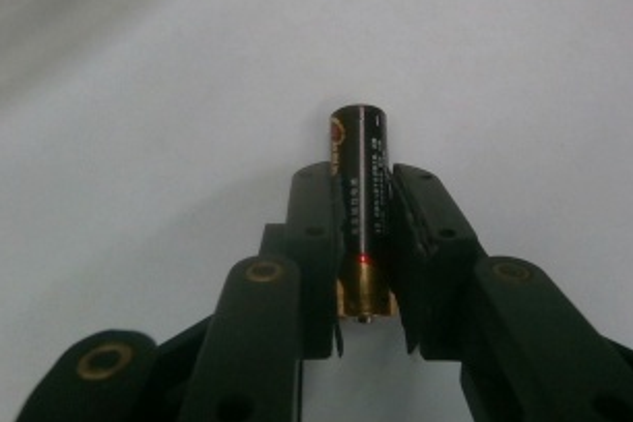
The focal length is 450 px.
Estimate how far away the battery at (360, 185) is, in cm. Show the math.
Real span ≈ 4.4 cm
Endpoints: (356, 105), (369, 320)
Apparent span = sqrt((369 - 356)^2 + (320 - 105)^2) = 215 px
Distance from the camera = focal length * real span / apparent span = 450 * 4.4 / 215 = 9.2 cm
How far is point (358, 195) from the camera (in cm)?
9.1
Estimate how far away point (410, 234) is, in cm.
7.9
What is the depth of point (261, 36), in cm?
12.7
